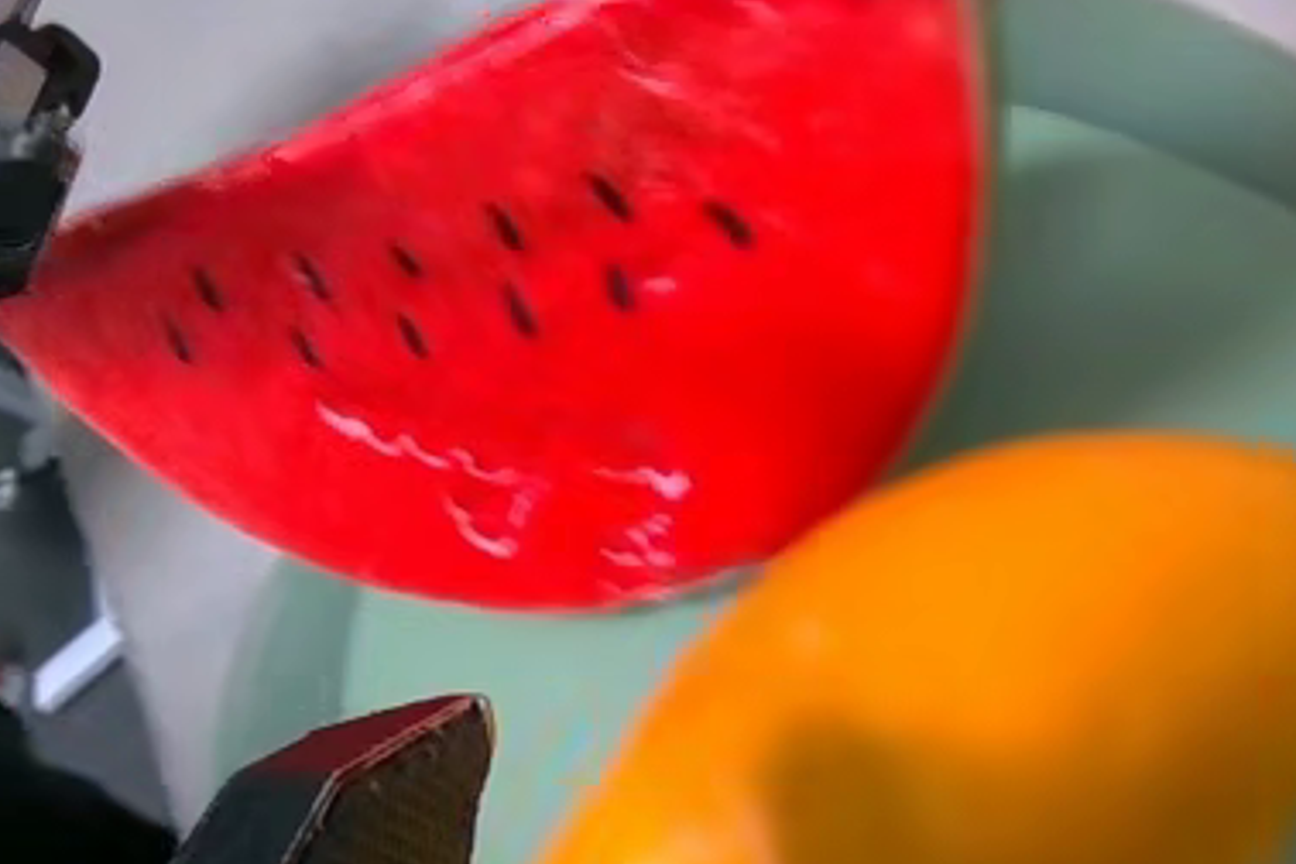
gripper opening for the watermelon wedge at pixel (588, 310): 8 centimeters
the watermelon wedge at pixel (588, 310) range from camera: 17 centimeters
